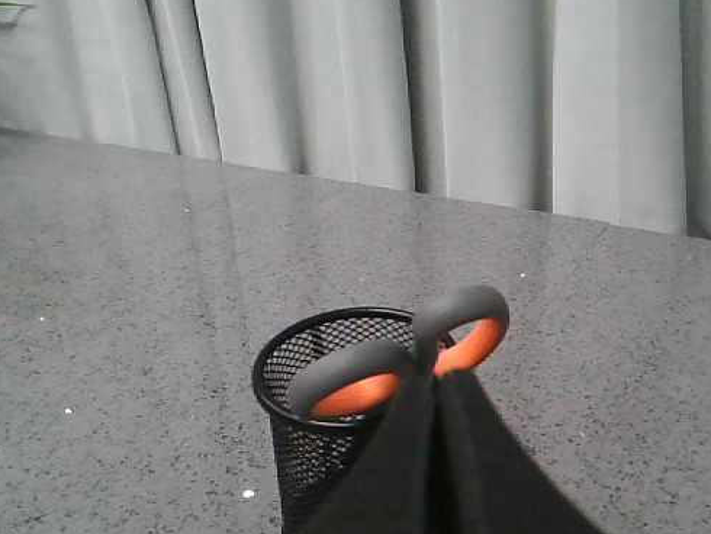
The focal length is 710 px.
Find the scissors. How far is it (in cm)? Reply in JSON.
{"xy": [356, 378], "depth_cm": 21.3}
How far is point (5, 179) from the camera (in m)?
0.832
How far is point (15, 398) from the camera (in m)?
0.444
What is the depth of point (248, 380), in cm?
45.8
